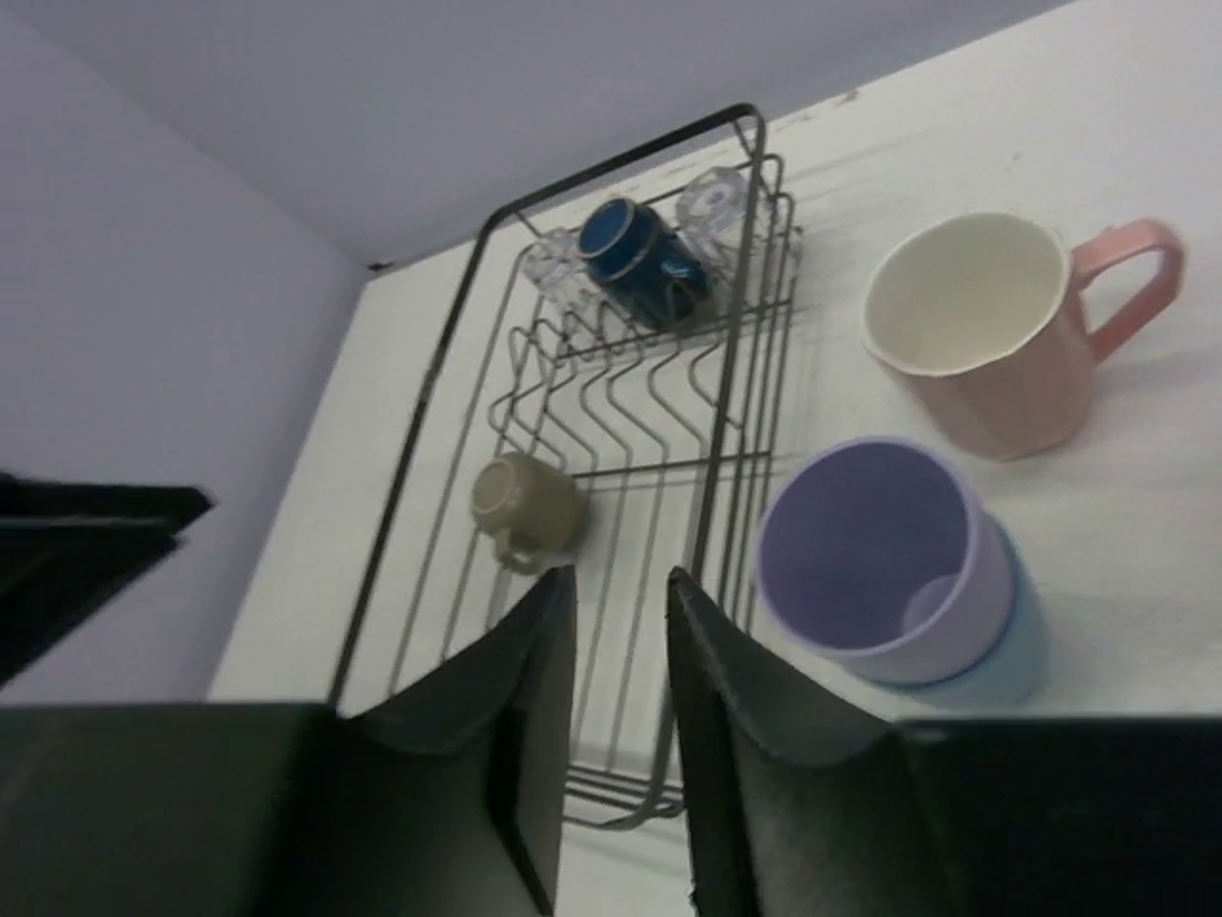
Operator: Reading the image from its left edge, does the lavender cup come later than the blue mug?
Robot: Yes
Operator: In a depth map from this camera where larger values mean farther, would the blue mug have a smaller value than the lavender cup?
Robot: No
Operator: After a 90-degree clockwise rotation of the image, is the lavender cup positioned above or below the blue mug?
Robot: Below
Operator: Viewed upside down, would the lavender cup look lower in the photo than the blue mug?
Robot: No
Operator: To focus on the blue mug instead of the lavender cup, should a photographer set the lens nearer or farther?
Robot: Farther
